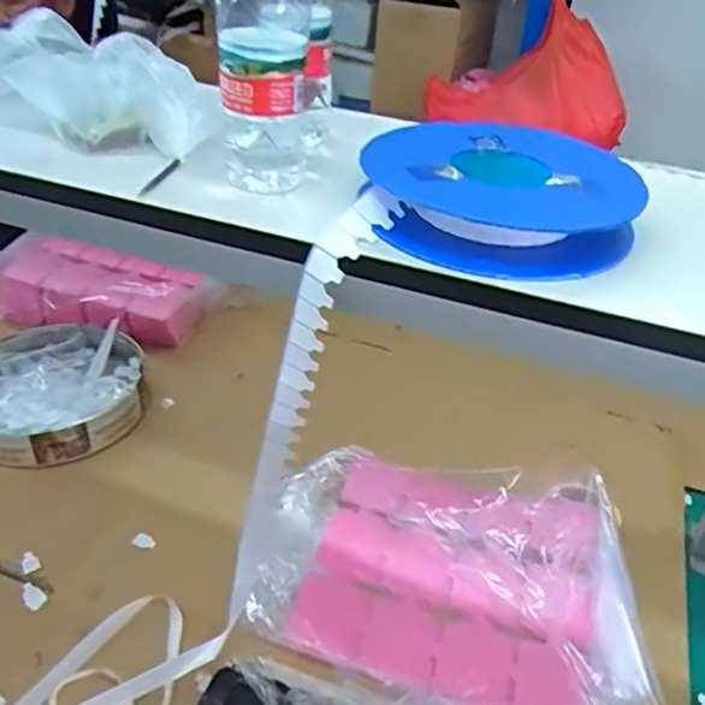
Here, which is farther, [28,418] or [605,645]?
[28,418]

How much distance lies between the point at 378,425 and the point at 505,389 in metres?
0.255

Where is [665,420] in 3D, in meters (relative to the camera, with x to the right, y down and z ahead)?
(0.488, 0.106, 1.045)

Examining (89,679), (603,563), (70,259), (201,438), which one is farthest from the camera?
(70,259)

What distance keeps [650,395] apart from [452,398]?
326 mm

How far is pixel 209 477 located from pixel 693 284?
71.8 centimetres

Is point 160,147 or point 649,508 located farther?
point 649,508

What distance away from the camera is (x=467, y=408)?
121.0 centimetres

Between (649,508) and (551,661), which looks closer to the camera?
(551,661)

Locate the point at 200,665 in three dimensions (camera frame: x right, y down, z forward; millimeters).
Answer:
(-148, 306, 655)

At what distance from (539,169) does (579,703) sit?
0.530 metres

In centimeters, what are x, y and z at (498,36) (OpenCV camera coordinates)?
(55.5, -120.0, 255.1)

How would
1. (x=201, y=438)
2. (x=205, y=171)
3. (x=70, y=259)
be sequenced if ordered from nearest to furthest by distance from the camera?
(x=205, y=171) → (x=201, y=438) → (x=70, y=259)

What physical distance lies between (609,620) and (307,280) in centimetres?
51.2

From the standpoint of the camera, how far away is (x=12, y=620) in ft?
2.445

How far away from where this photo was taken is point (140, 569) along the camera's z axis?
0.807 metres

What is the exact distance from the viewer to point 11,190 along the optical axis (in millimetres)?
540

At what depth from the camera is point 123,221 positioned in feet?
1.690

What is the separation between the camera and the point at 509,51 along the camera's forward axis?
8.550 ft

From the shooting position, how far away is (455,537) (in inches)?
33.65

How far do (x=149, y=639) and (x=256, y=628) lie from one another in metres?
0.124

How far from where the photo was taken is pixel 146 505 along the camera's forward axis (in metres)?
0.883

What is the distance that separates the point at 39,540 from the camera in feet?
2.701
